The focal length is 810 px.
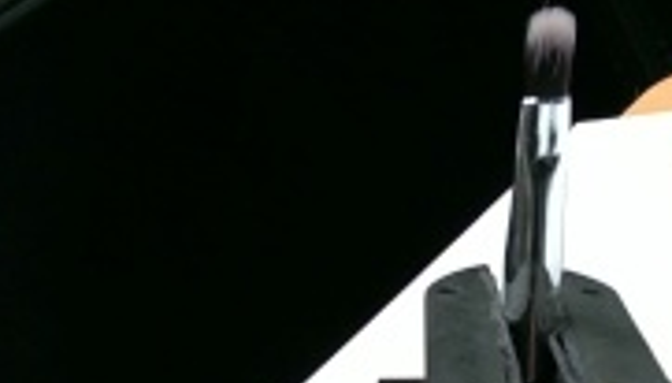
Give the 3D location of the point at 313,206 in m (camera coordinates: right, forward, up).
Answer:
(-0.031, 1.319, -0.027)

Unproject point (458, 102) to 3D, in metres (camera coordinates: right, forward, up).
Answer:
(0.217, 1.415, 0.153)

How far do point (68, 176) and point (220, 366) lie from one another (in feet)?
1.159

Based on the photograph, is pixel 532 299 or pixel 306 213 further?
pixel 306 213

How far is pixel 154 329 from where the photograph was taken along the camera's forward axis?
1.233 metres

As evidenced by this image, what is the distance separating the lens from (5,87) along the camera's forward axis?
1.166 m

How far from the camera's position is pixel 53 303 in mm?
1187

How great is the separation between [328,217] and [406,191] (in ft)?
0.478

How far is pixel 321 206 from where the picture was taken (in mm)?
1324

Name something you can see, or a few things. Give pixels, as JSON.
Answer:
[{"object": "thin black makeup brush", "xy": [540, 150]}]

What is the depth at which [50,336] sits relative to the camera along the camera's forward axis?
118.4 centimetres

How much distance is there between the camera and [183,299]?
1.247 metres

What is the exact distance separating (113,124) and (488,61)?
0.637 metres

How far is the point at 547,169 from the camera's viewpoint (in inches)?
3.89

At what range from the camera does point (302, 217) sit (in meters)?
1.312

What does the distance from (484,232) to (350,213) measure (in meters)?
0.764

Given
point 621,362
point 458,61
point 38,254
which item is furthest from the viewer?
point 458,61

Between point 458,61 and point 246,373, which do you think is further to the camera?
point 458,61
